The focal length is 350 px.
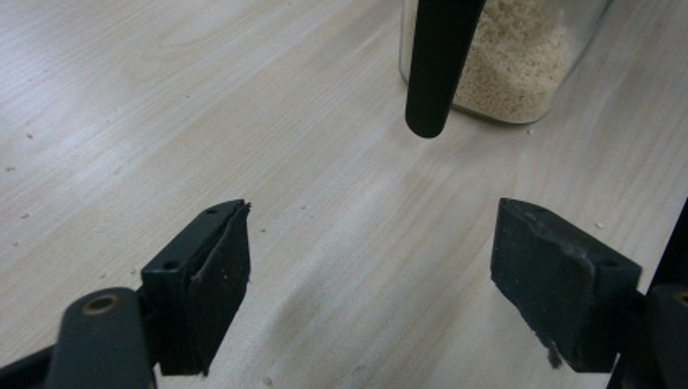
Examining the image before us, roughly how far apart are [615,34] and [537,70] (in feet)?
0.286

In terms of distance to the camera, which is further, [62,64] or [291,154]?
[62,64]

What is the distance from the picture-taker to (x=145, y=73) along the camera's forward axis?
19.7 centimetres

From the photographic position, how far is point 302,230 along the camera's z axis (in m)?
0.139

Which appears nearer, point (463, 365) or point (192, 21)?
point (463, 365)

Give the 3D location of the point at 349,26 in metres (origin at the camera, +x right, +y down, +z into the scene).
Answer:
(0.004, -0.099, 0.207)

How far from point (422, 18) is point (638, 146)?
114 mm

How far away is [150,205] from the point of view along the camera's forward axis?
15.0 centimetres

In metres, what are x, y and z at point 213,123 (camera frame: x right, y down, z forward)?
(-0.064, -0.035, 0.173)

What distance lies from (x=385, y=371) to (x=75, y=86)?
0.218 meters

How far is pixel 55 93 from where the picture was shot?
19.4 centimetres

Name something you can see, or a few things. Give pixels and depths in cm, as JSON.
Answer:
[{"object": "granules", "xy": [518, 55], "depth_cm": 13.6}]

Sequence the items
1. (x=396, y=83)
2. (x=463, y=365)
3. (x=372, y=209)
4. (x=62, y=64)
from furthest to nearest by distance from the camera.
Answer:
(x=62, y=64), (x=396, y=83), (x=372, y=209), (x=463, y=365)

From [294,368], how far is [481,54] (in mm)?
137

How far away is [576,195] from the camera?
138mm

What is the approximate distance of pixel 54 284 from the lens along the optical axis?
0.134 m

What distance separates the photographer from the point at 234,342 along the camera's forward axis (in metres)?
0.119

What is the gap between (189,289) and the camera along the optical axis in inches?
2.51
